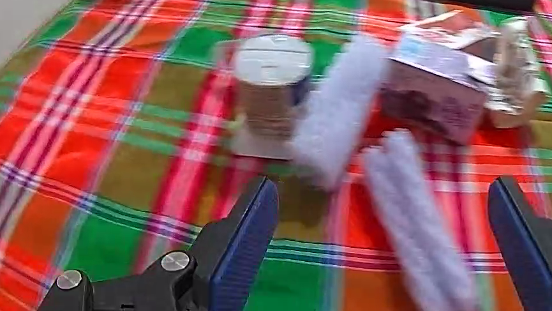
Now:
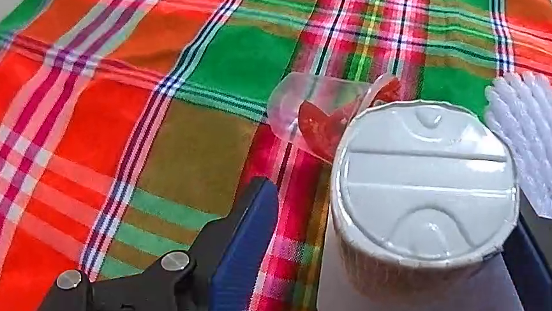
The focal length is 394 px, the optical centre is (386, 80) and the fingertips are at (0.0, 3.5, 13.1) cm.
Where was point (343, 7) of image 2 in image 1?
[258, 15]
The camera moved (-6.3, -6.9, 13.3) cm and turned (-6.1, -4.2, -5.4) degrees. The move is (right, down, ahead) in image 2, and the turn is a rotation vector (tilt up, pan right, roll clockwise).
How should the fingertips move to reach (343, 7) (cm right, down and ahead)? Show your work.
Match in image 1: (258, 15)
Lens distortion: too large to triangulate
Depth by eye ≈ 22.1 cm
Right of the camera = (x - centre x) * depth / focal length = (343 - 386) * 22.1 / 394 = -2.4 cm
Down from the camera = (y - centre y) * depth / focal length = (7 - 80) * 22.1 / 394 = -4.1 cm
Offset = (right, down, depth) - fingertips = (-2.4, -4.1, 22.1) - (0.0, 3.5, 13.1) = (-2.4, -7.6, 9.0) cm
Between the fingers? no
